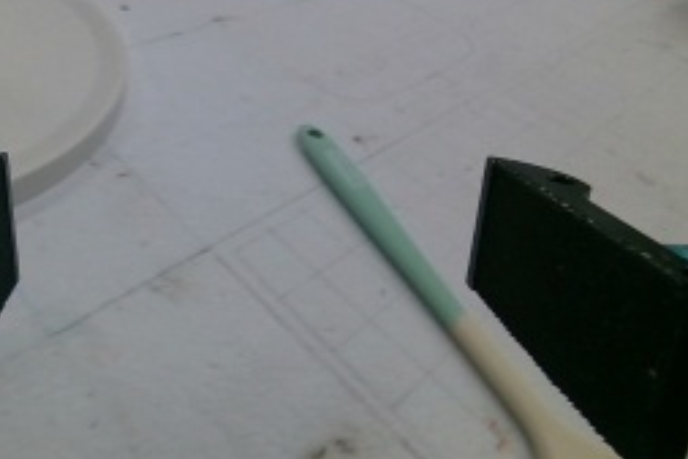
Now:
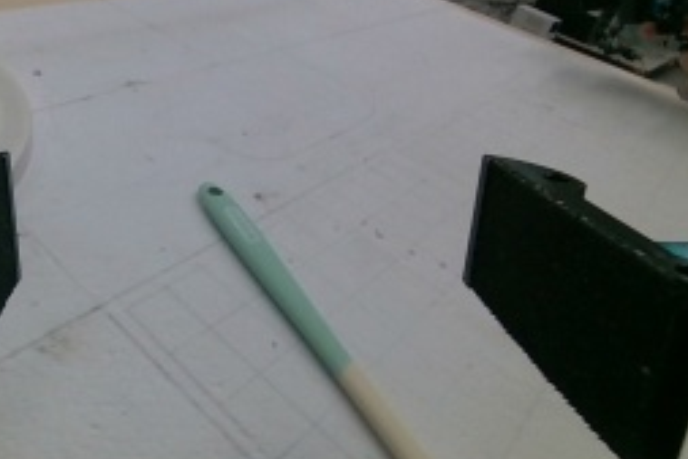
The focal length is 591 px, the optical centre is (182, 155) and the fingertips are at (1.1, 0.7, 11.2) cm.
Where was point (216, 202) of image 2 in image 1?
[316, 145]
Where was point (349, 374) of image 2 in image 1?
[462, 325]
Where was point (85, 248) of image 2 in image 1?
[189, 189]
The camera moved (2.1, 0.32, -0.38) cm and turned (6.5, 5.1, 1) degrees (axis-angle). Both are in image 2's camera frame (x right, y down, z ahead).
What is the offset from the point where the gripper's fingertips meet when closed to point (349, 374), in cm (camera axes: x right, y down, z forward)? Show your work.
In image 1: (462, 325)
Lens distortion: small
Without the rotation = (462, 325) rotated by (-6.5, -5.1, -1) degrees = (413, 388)
Disparity in x = 413 - 349 = 64 px
Pixels from centre = 413 - 182 = 231 px
Depth = (focal length · move right - pixels from centre · move ahead) / disparity = (591 · 2.1 - 231 · (-0.38)) / 64 = (1241.1 - (-87.78)) / 64 = 1328.88 / 64 = 20.8 cm
Right of the camera = (x - centre x) · depth / focal length = (349 - 182) · 20.8 / 591 = 5.9 cm
Down from the camera = (y - centre y) · depth / focal length = (374 - 155) · 20.8 / 591 = 7.7 cm
Offset = (right, down, depth) - fingertips = (5.9, 7.7, 20.8) - (1.1, 0.7, 11.2) = (4.8, 7.0, 9.6) cm
Would the fingertips close on that exact spot? no
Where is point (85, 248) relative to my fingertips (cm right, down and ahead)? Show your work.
In image 1: (189, 189)
Lens distortion: small
Without the rotation = (189, 189) rotated by (-6.5, -5.1, -1) degrees = (137, 258)
Disparity in x = 137 - 85 = 52 px
Pixels from centre = 137 - 182 = -45 px
Depth = (focal length · move right - pixels from centre · move ahead) / disparity = (591 · 2.1 - (-45) · (-0.38)) / 52 = (1241.1 - 17.1) / 52 = 1224 / 52 = 23.5 cm
Right of the camera = (x - centre x) · depth / focal length = (85 - 182) · 23.5 / 591 = -3.9 cm
Down from the camera = (y - centre y) · depth / focal length = (248 - 155) · 23.5 / 591 = 3.7 cm
Offset = (right, down, depth) - fingertips = (-3.9, 3.7, 23.5) - (1.1, 0.7, 11.2) = (-5.0, 3.0, 12.3) cm
Would the fingertips close on that exact spot? no
